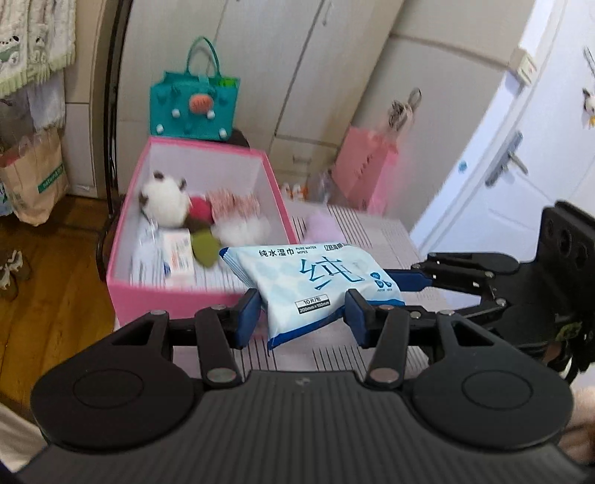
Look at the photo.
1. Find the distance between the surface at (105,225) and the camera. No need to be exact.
The distance from the camera to the surface at (105,225) comes out to 92 cm.
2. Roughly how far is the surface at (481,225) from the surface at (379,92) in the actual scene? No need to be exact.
The segment joining the surface at (481,225) and the surface at (379,92) has a length of 71 cm.
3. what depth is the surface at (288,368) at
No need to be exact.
Measured from the camera, the surface at (288,368) is 31 cm away.
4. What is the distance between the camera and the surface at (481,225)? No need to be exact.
The camera sees the surface at (481,225) at a depth of 91 cm.
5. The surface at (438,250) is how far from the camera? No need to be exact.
From the viewpoint of this photo, the surface at (438,250) is 96 cm away.
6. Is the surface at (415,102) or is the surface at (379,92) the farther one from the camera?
Between the surface at (415,102) and the surface at (379,92), the more distant from the lens is the surface at (379,92).
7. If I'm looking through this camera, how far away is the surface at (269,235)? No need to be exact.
The distance from the camera to the surface at (269,235) is 40 cm.
